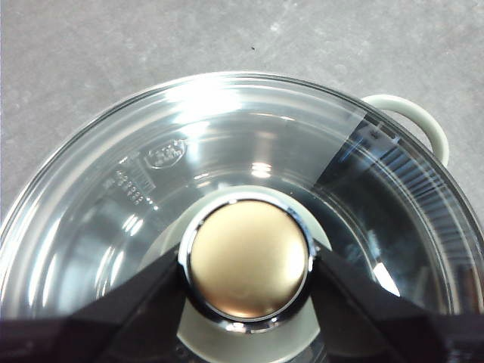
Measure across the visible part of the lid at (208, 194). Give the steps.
Physical span: about 20.9 cm
Edge pixels: (20, 197), (460, 191)
Span in the image = sqrt((460 - 20)^2 + (197 - 191)^2) = 440 px
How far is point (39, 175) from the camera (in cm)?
16.2
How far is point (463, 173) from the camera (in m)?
0.346
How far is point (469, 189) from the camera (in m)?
0.340
